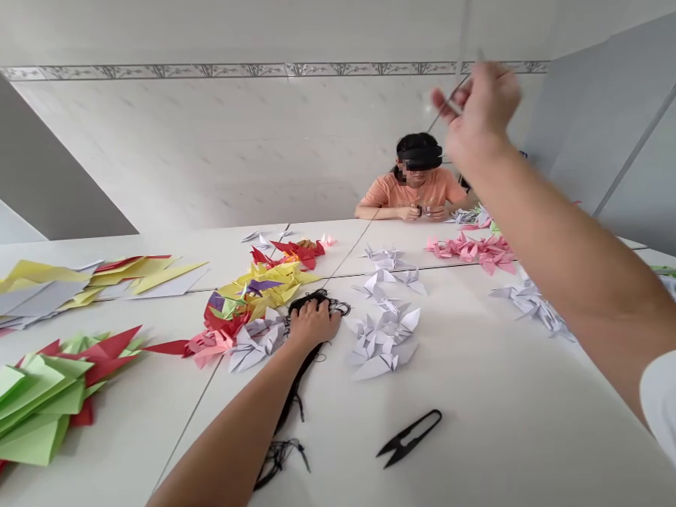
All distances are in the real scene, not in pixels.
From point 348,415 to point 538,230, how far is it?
393 mm

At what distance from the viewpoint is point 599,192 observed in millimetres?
1239

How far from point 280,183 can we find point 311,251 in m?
1.568

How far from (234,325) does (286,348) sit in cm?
16.8

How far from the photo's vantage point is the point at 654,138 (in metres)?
0.911

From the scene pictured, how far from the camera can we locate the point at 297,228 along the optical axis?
115.7 cm

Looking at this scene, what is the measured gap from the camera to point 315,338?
0.421 meters

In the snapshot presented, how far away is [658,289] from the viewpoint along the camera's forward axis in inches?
5.96

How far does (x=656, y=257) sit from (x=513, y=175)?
2.825ft

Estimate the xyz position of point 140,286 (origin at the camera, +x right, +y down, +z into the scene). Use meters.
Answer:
(-0.569, 0.130, 0.803)

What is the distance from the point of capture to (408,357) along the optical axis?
391 mm

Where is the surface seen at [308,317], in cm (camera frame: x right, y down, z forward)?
(-5.4, 17.0, 48.2)

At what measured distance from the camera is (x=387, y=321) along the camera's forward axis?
19.08 inches

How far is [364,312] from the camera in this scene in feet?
1.755

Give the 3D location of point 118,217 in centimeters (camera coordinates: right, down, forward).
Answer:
(-142.8, -31.0, 185.2)

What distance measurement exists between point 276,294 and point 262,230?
2.102 feet

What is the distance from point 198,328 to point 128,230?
1.855m

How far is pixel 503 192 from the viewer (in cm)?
20.8
